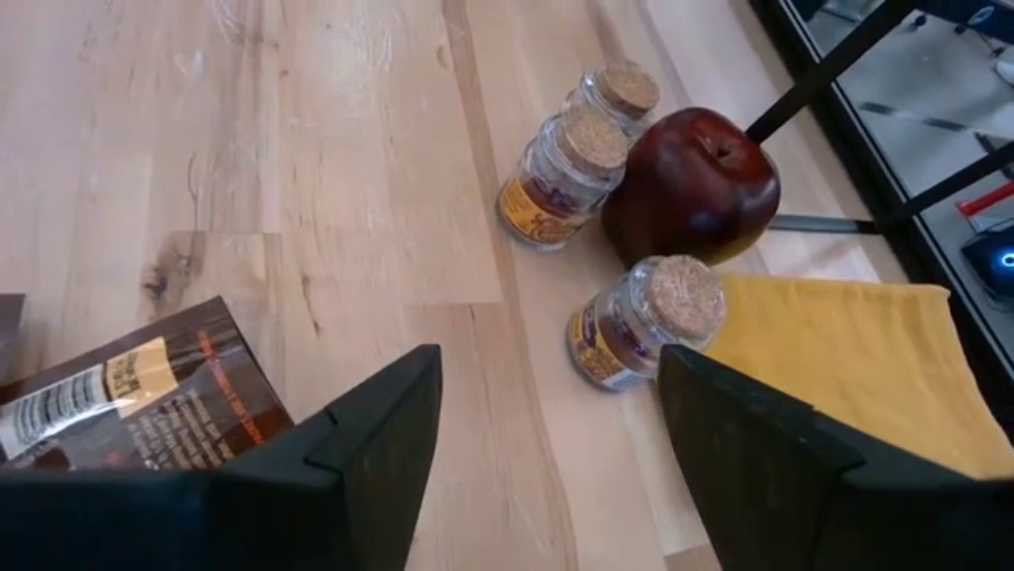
I'd like the distance from the camera to the apple. I need it in cm. Use a full sentence. The distance from the camera to the apple comes out to 20.5 cm.
how wide would u say the apple is
I need it in cm. Use a full sentence. From the image, the width of the apple is estimated at 7.5 cm.
Estimate depth: the small jar @ (x=659, y=310). I need it in cm. Use a full sentence. Measured from the camera, the small jar @ (x=659, y=310) is 17.8 cm away.
